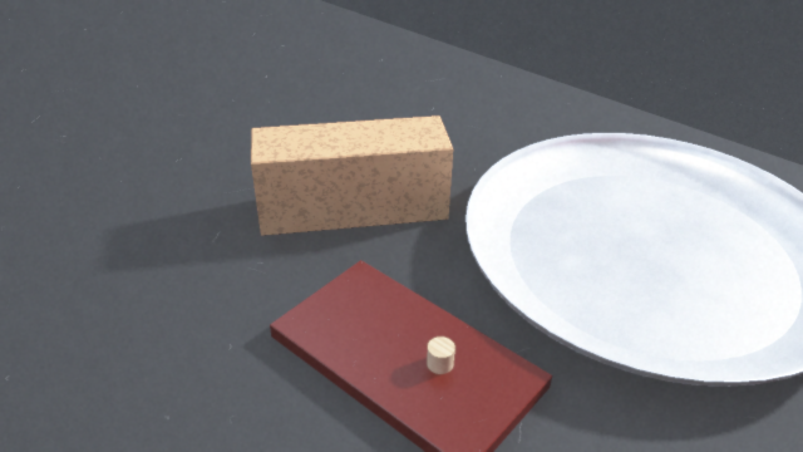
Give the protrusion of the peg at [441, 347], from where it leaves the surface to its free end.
0.5 in
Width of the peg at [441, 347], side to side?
0.5 in
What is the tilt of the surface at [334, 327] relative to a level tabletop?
0 deg
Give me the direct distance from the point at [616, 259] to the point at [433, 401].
6.2 in
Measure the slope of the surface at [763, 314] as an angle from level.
0 deg
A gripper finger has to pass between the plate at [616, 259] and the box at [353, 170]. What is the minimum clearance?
0.5 in
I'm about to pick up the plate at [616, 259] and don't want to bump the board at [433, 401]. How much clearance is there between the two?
0.6 in
